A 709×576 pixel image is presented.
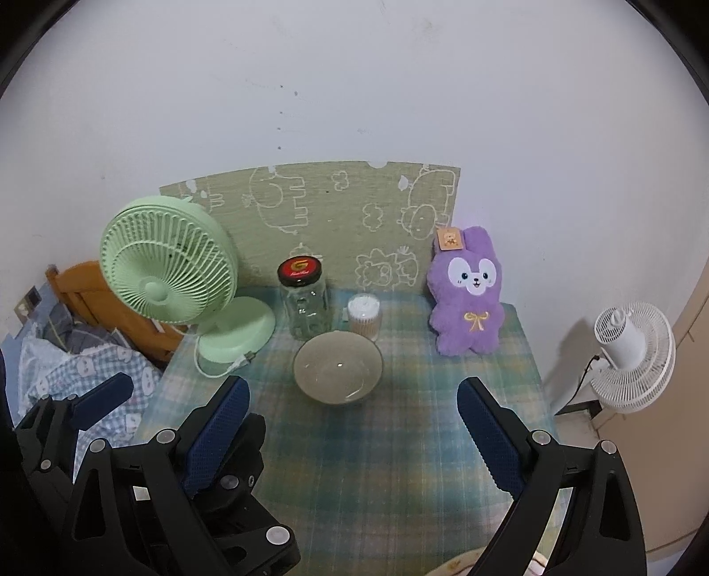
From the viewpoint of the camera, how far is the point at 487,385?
1.312ft

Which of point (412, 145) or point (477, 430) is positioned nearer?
point (477, 430)

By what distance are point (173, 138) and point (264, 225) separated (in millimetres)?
269

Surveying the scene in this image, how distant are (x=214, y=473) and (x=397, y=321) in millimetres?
468

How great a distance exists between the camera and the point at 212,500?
6.2cm

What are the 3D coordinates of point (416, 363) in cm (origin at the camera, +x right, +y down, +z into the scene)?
(10.8, 10.2, 44.3)

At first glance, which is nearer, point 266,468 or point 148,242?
point 148,242

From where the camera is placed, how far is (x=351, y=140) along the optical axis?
1.242 ft

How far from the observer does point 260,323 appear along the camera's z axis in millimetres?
504

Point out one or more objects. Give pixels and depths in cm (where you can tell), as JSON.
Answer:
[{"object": "decorated plate", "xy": [461, 570]}, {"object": "pale ceramic bowl", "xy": [337, 368], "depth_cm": 40.9}, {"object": "white fan", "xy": [629, 355]}]

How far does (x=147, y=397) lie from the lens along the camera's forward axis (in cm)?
64.2

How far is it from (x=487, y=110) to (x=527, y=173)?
133mm

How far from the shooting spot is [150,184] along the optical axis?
427 mm

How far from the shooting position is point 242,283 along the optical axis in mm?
596

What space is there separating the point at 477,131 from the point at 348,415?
1.600 ft

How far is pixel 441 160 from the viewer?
38.5cm

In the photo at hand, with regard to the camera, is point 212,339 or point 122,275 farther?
point 212,339

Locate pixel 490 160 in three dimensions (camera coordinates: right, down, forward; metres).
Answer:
(0.230, -0.239, 0.368)
